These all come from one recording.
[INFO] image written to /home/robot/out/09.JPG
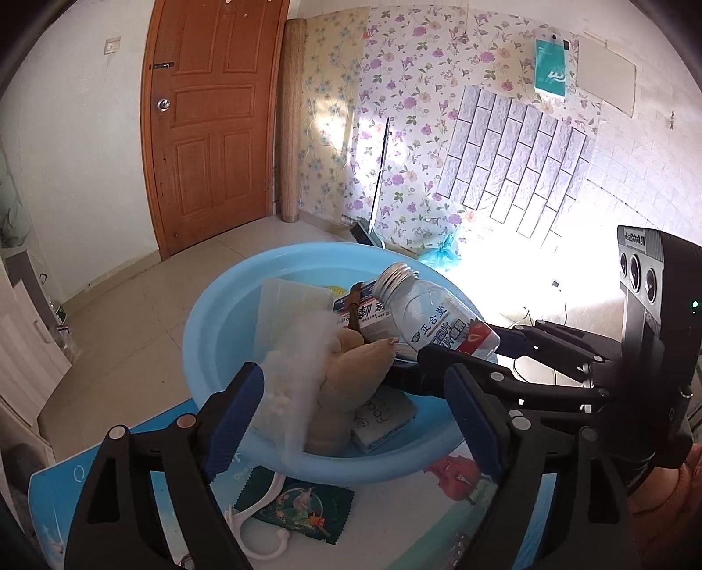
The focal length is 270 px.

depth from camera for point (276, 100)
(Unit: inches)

53.0 inches, roughly.

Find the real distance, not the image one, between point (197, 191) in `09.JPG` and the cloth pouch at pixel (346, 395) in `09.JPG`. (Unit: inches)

Around 62.0 inches.

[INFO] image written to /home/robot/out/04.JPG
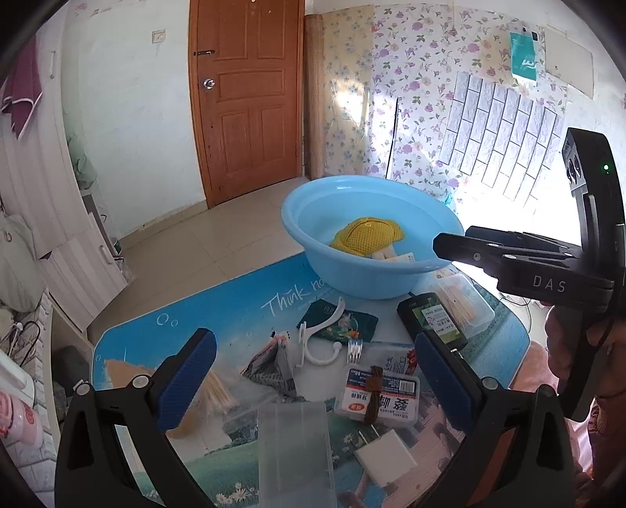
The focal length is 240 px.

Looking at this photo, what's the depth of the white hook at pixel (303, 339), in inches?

The depth is 9.7 inches.

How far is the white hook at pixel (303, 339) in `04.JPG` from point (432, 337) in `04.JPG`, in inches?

About 6.9 inches, straight-line.

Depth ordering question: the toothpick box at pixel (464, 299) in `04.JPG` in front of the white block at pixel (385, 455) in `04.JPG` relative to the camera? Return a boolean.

False

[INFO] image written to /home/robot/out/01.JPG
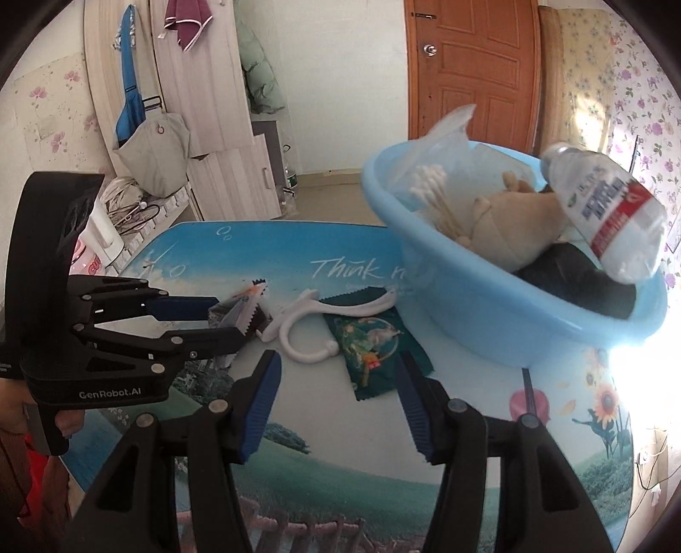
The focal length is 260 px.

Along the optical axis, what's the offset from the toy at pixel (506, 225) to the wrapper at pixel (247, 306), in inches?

The wrapper at pixel (247, 306) is 1.6 inches farther back.

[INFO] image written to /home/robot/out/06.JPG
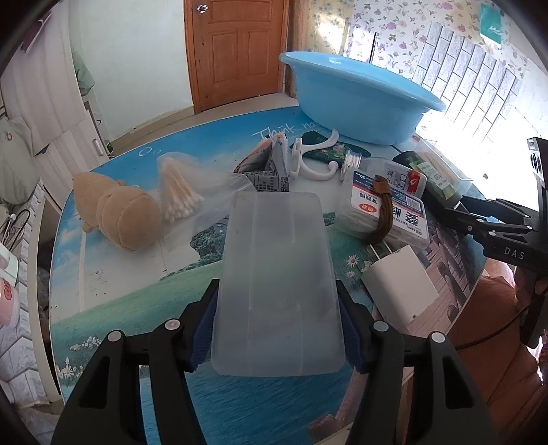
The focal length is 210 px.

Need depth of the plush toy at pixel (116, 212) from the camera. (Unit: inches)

The camera is 4.2 inches from the plush toy at pixel (116, 212).

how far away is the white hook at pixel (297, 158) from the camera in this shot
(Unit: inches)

I'd estimate 7.3 inches.

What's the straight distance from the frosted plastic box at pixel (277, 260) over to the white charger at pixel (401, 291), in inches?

Somewhere around 3.0 inches.

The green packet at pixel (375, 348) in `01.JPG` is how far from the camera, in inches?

Approximately 6.3 inches.

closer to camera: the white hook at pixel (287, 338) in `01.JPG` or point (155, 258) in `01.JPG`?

The white hook at pixel (287, 338) in `01.JPG` is nearer.

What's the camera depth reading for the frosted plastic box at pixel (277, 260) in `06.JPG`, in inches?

The depth is 4.2 inches.

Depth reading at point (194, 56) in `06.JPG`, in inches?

Roughly 40.2 inches from the viewpoint.

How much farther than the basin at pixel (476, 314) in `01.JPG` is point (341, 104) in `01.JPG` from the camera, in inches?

42.5 inches.

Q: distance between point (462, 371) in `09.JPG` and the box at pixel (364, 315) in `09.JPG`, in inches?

Roughly 4.2 inches in a straight line.

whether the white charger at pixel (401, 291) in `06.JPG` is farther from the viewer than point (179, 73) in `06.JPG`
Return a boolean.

False

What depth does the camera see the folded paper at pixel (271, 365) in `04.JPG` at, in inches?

Its depth is about 8.4 inches.

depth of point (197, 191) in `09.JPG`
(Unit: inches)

The depth is 50.8 inches.

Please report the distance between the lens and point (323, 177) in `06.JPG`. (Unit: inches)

That's 7.5 inches.

